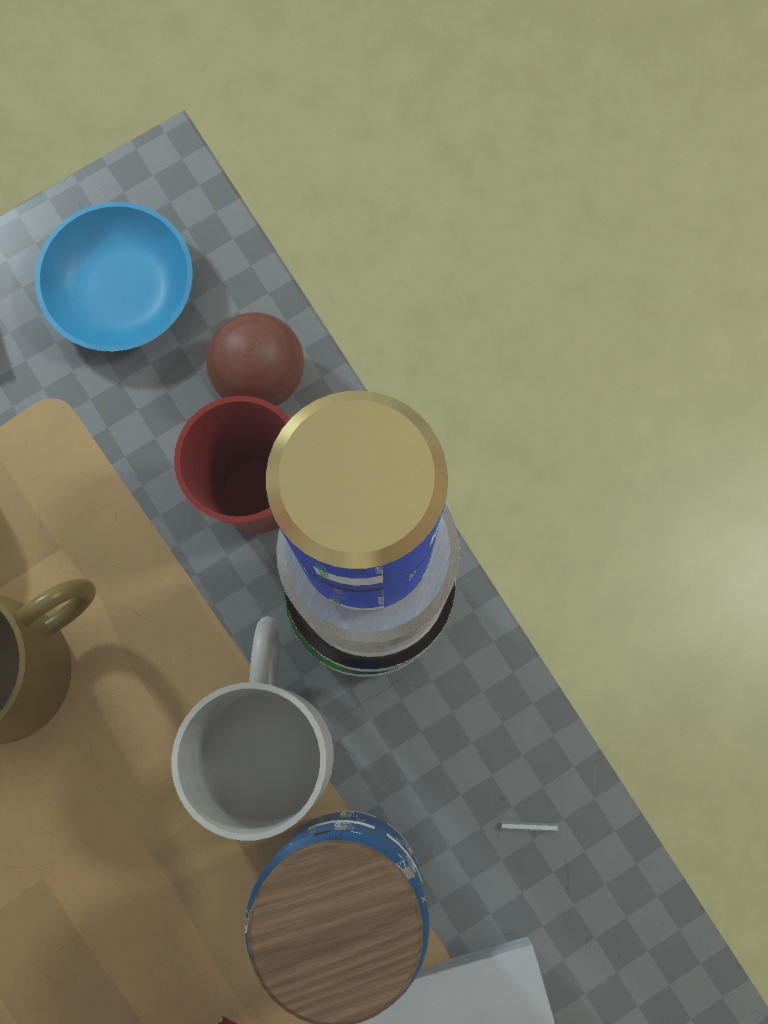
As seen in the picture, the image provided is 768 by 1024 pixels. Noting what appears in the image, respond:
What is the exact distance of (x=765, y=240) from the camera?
155.0 cm

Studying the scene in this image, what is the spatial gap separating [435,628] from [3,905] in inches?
11.71

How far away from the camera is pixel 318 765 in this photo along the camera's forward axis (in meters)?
0.657

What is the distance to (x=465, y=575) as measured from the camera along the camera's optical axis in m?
0.681

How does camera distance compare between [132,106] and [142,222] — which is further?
[132,106]

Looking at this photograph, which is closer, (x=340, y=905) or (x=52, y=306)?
(x=340, y=905)

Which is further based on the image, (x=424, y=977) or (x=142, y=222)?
(x=142, y=222)

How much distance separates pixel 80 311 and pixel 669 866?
472mm

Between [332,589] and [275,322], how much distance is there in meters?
0.293

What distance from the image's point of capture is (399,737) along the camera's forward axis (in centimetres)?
66.4

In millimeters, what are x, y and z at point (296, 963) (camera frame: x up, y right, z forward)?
(-195, -38, 502)

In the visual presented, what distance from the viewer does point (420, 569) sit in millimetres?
410

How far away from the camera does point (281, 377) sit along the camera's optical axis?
65.5cm

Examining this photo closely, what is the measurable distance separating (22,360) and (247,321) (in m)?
0.151

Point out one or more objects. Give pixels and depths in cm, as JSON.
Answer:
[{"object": "ball", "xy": [255, 358], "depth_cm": 64.6}]

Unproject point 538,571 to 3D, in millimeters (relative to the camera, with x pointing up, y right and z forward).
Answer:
(-75, 195, 1472)

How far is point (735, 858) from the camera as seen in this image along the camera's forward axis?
4.624 feet

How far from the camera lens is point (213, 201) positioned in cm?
72.3
